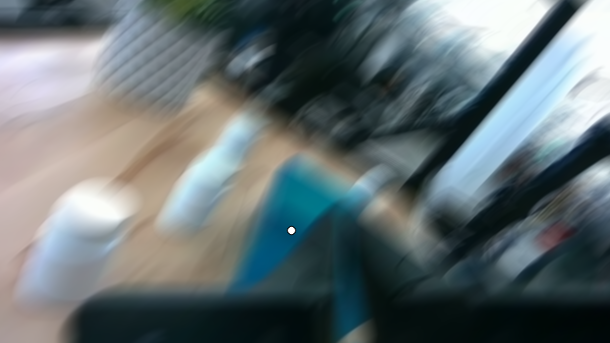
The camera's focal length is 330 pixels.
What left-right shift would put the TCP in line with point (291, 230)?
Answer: 4.2 centimetres to the left
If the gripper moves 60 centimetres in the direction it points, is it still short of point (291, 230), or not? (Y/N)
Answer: N
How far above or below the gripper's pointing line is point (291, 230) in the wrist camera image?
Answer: 17.6 centimetres down
